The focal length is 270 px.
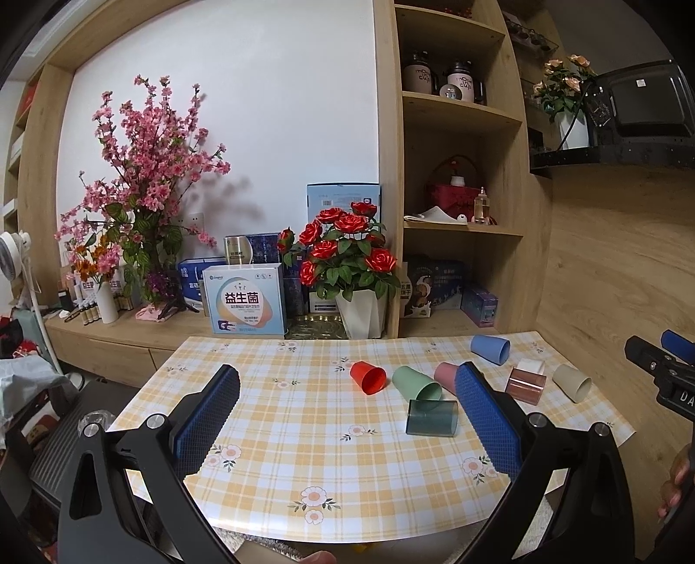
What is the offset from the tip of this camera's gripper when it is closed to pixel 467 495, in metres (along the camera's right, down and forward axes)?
(0.190, 0.289, 0.162)

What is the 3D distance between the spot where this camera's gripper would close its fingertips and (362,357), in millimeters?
607

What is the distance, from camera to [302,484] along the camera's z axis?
336 millimetres

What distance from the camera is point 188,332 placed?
0.882 meters

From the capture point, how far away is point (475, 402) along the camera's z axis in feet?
0.298

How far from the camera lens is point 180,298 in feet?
3.445

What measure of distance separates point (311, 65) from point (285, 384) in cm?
120.9

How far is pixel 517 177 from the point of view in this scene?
691 mm

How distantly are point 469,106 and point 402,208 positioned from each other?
389 mm

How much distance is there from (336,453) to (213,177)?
1122 mm

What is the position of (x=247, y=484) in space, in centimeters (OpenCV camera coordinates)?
(-15.8, 31.6, 32.2)

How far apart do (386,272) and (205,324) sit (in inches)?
29.24

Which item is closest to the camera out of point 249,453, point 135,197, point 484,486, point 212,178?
point 484,486

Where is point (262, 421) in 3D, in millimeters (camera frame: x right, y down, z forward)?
(-168, 268, 471)

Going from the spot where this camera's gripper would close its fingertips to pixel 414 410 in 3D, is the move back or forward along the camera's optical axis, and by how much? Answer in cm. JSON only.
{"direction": "forward", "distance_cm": 29.8}

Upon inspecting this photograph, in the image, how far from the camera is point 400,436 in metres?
0.440

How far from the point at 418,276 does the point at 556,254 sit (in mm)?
517

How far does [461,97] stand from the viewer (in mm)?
681

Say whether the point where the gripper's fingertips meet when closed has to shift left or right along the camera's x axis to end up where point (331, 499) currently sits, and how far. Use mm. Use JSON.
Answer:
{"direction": "left", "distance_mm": 22}

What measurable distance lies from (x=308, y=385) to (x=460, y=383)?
537mm

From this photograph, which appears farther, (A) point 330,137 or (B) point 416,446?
(A) point 330,137

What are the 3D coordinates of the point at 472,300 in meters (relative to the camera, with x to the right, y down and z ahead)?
(0.497, 0.049, 0.968)

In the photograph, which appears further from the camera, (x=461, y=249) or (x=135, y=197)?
(x=461, y=249)

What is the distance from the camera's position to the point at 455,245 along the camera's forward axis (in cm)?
106.0

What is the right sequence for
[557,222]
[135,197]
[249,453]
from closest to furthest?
[249,453] < [557,222] < [135,197]

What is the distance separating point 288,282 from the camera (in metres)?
0.970
